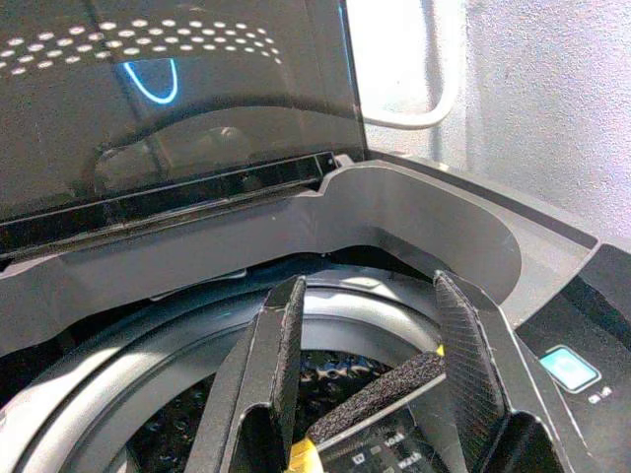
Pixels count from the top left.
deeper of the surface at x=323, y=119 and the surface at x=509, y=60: the surface at x=509, y=60
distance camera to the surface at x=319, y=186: 43 cm
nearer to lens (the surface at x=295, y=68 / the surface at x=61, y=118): the surface at x=61, y=118
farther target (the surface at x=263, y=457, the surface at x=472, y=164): the surface at x=472, y=164
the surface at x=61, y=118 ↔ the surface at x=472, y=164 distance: 68 cm
